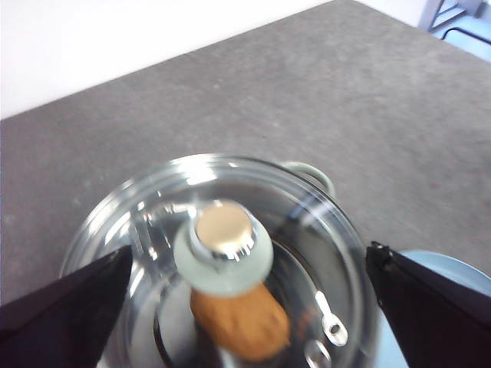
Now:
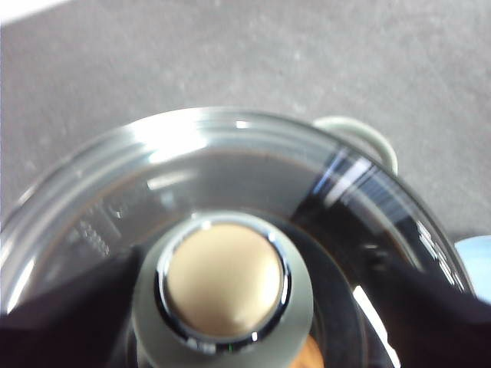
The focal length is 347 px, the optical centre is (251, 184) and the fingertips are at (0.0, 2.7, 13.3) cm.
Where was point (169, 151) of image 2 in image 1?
[188, 181]
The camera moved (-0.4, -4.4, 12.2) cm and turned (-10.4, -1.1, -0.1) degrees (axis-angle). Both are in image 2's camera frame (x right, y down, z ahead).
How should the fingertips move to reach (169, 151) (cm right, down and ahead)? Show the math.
In image 1: (188, 181)
Lens distortion: small
Without the rotation = (188, 181) rotated by (10.4, 1.1, 0.1) degrees = (194, 117)
Disparity in y = 117 - 151 = -34 px
Pixels from centre = 117 - 184 = -67 px
Depth = (focal length * move down - pixels from centre * move ahead) / disparity = (347 * (-4.4) - (-67) * 12.2) / (-34) = (-1526.8 - (-817.4)) / (-34) = -709.4 / (-34) = 20.9 cm
Right of the camera = (x - centre x) * depth / focal length = (169 - 251) * 20.9 / 347 = -4.9 cm
Down from the camera = (y - centre y) * depth / focal length = (151 - 184) * 20.9 / 347 = -2.0 cm
Offset = (right, down, depth) - fingertips = (-4.9, -2.0, 20.9) - (0.0, 2.7, 13.3) = (-4.9, -4.7, 7.6) cm
Is that point where the fingertips would close? no
